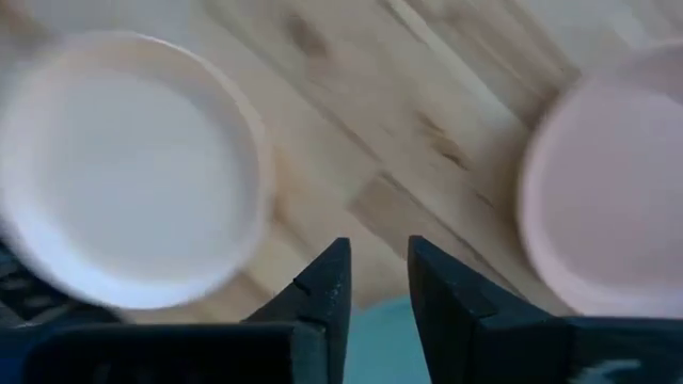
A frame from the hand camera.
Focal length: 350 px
<question>Distance of the surface at (439, 299) from camera < 3 cm?</question>
<answer>Nope.</answer>
<question>In the actual world, the surface at (193, 312) is how far from the surface at (460, 232) (centimetres)? Tell me briefly.</question>
<answer>Estimated: 21.4 cm.</answer>
<question>I need the depth offset of the surface at (295, 141) relative to the surface at (434, 323), please. Measure in centimetres. Answer in a sentence.</question>
<answer>The surface at (295, 141) sits 17.0 cm further back.</answer>
<question>How far from the camera would you say the surface at (193, 312) is (centimetres)? Tell me briefly.</question>
<answer>Close to 26.8 cm.</answer>
<question>Checking: how far is the surface at (558, 192) from the surface at (434, 323) (centimetres)? Answer in a sentence.</question>
<answer>I get 22.6 cm.</answer>
<question>How far does the surface at (460, 232) lie from the point of view of this shot (centimetres)? Answer in a sentence.</question>
<answer>It's 26.0 cm away.</answer>
<question>The surface at (558, 192) closer than 20 cm to the lens?</question>
<answer>Nope.</answer>
<question>What's the camera's distance to the surface at (584, 211) (centimetres)? Answer in a sentence.</question>
<answer>That's 25.9 cm.</answer>
